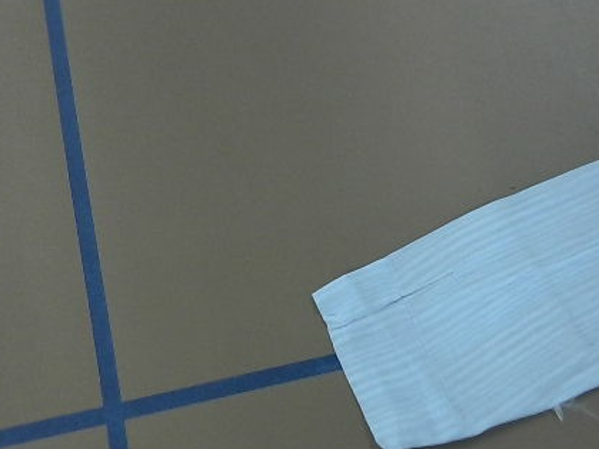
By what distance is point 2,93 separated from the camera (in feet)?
1.410

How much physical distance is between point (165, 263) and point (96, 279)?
0.040m

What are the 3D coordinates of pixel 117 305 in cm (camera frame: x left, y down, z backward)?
(10.5, 4.7, -39.3)

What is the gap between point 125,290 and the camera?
395 millimetres

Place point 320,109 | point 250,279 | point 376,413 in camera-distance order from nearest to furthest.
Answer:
1. point 376,413
2. point 250,279
3. point 320,109

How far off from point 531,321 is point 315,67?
20.7cm

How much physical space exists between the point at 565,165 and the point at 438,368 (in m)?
0.152

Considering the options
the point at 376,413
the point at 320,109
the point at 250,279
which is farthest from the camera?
the point at 320,109

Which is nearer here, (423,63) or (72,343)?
(72,343)

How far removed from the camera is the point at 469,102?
1.385 ft

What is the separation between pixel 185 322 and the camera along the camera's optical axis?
0.389m

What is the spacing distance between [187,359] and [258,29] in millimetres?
213

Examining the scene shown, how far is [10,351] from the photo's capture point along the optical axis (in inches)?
15.25

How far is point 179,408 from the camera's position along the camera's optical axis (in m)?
0.376

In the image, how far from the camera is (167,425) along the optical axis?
1.227 ft

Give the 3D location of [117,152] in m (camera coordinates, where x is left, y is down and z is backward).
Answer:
(0.110, -0.044, -0.418)

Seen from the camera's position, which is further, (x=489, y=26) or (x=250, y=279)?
(x=489, y=26)

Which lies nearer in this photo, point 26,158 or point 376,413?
point 376,413

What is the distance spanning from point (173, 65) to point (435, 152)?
174 mm

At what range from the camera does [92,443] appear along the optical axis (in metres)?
0.372

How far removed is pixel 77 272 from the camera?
39.9 centimetres

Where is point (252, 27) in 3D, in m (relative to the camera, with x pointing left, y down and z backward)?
(0.030, -0.126, -0.439)

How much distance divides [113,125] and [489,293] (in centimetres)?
25.1
